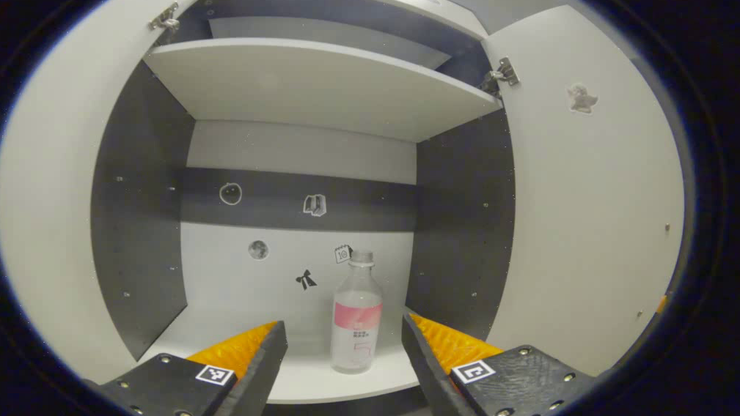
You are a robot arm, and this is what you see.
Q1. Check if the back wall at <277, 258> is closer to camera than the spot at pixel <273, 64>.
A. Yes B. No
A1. B

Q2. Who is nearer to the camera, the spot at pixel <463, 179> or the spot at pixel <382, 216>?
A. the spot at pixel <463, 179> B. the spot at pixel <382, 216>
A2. A

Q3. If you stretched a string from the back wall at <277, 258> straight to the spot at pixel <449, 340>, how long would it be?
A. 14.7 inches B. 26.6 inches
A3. A

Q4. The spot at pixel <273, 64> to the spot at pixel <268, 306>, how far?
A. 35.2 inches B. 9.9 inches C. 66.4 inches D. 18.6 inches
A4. D

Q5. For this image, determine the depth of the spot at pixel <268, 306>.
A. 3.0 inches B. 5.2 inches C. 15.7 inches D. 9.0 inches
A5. C

